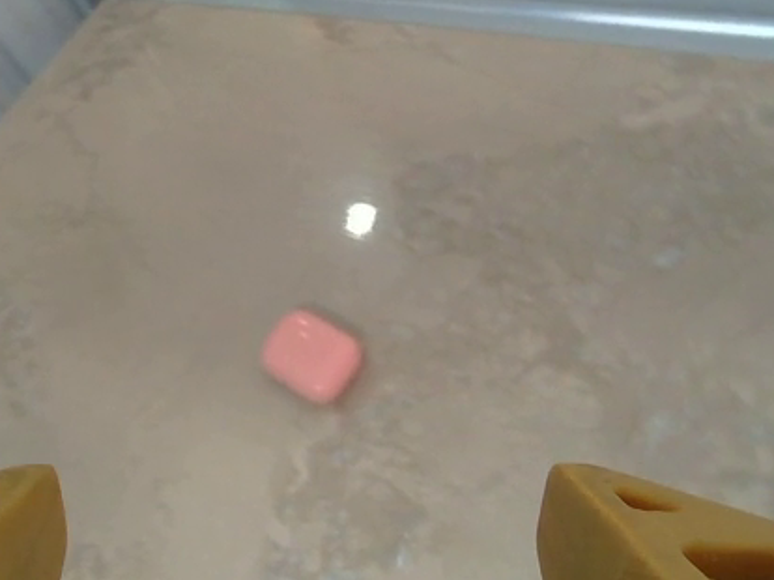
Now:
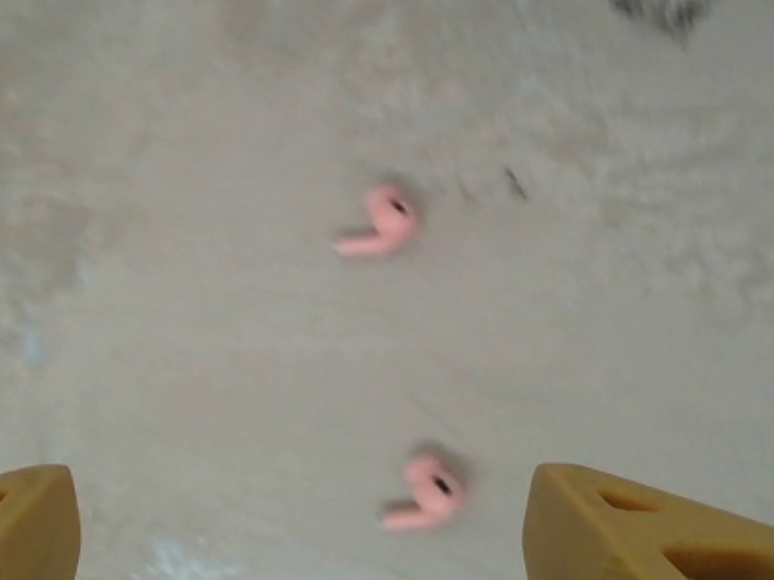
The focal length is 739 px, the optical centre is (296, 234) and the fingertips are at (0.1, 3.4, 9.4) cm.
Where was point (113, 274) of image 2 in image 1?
[428, 572]
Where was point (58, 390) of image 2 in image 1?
out of view
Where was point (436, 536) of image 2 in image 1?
out of view
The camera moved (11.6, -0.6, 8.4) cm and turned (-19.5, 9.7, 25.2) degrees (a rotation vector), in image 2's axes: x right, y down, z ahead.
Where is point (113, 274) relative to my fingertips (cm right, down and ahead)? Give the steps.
In image 1: (428, 572)
Lens distortion: small
With the camera's turn undone = (428, 572) rotated by (19.5, -9.7, -25.2) degrees = (365, 250)
Shift in x = 365 - 113 = 252 px
Pixels from centre = 365 - 296 = 69 px
Depth = (focal length * move right - pixels from centre * move ahead) / shift = (739 * 11.6 - 69 * 8.4) / 252 = (8572.4 - 579.6) / 252 = 7992.8 / 252 = 31.7 cm
Right of the camera = (x - centre x) * depth / focal length = (113 - 296) * 31.7 / 739 = -7.8 cm
Down from the camera = (y - centre y) * depth / focal length = (274 - 234) * 31.7 / 739 = 1.7 cm
From the fingertips = (right, down, depth) - fingertips = (-7.8, 1.7, 31.7) - (0.1, 3.4, 9.4) = (-7.9, -1.7, 22.3) cm
Between the fingers? no
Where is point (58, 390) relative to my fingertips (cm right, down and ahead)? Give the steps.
In image 1: out of view, so can't triangulate
Depth ~ 31.7 cm
Right of the camera = (x - centre x) * depth / focal length = (58 - 296) * 31.7 / 739 = -10.2 cm
Down from the camera = (y - centre y) * depth / focal length = (390 - 234) * 31.7 / 739 = 6.7 cm
From the fingertips = (right, down, depth) - fingertips = (-10.2, 6.7, 31.7) - (0.1, 3.4, 9.4) = (-10.3, 3.3, 22.3) cm
Between the fingers? no
